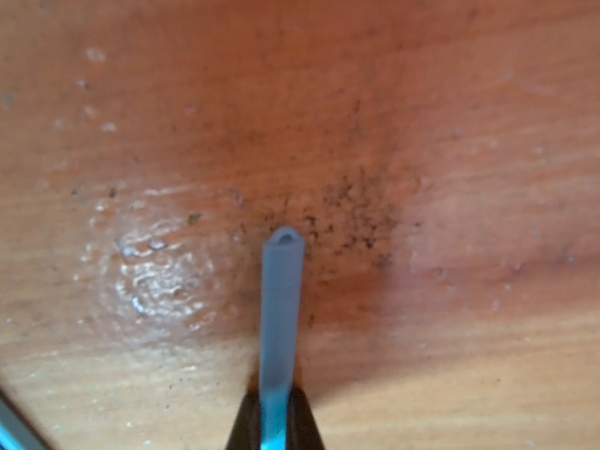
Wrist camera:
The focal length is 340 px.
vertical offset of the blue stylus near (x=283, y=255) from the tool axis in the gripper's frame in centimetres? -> Up: 5.0cm
